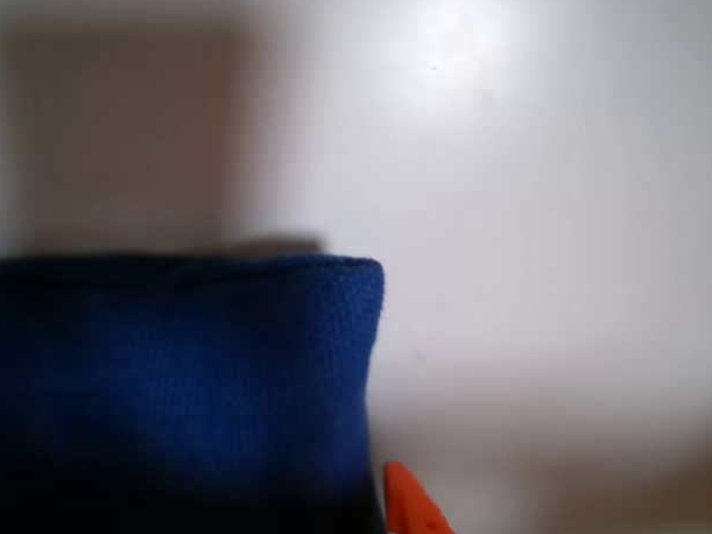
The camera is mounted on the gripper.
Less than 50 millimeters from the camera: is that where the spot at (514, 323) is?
no
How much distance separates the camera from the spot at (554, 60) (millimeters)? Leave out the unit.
106
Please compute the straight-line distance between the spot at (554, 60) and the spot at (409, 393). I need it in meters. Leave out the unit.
0.109
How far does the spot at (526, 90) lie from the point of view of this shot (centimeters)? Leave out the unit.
10.8
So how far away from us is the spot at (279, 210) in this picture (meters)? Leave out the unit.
0.111
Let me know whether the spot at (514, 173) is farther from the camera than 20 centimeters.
no
